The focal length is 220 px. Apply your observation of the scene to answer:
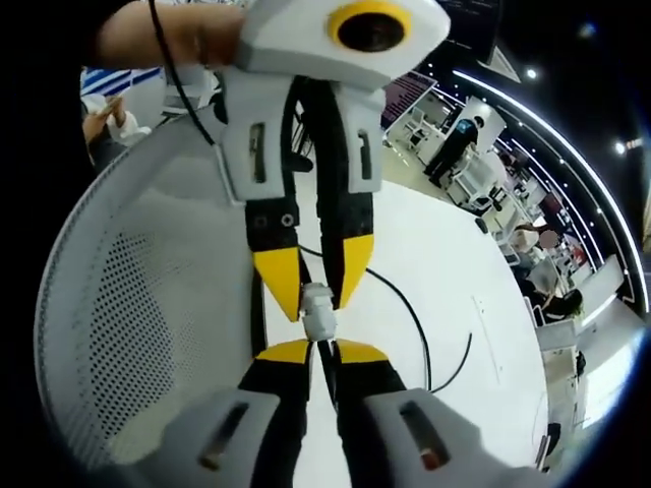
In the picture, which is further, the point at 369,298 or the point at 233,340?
the point at 369,298

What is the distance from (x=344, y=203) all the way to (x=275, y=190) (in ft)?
0.119

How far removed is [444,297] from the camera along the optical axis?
451mm

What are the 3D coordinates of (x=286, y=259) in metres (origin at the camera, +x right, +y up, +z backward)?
(-0.018, -0.006, -0.096)

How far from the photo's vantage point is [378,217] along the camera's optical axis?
1.771ft

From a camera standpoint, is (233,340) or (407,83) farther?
(407,83)

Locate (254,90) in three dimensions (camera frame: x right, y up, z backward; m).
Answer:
(-0.030, 0.065, -0.069)

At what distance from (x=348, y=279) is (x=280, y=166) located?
6.9 cm

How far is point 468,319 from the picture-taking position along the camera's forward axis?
437 millimetres

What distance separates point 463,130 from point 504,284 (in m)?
3.016

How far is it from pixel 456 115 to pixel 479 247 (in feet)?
18.990

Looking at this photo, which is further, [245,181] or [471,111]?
[471,111]

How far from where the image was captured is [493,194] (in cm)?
223.1

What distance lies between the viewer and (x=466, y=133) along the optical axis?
245.5 centimetres

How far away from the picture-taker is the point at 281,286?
0.099 metres

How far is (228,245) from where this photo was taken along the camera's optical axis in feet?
1.061

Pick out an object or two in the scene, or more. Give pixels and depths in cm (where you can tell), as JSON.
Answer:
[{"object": "gland", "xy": [317, 308], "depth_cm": 10.9}, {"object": "black cable", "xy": [328, 371]}]

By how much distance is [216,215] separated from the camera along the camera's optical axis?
34.4cm
